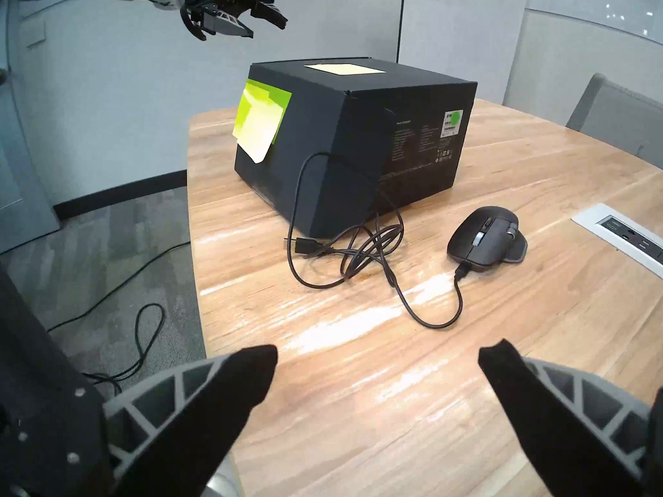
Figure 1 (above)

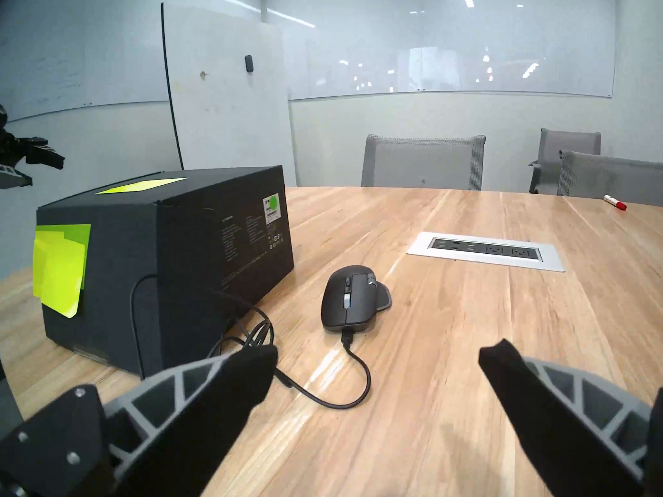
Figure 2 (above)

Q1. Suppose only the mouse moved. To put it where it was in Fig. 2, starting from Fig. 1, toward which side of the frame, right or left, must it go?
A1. left

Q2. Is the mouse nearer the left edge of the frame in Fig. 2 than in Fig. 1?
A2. yes

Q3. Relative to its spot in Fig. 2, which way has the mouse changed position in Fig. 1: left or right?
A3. right

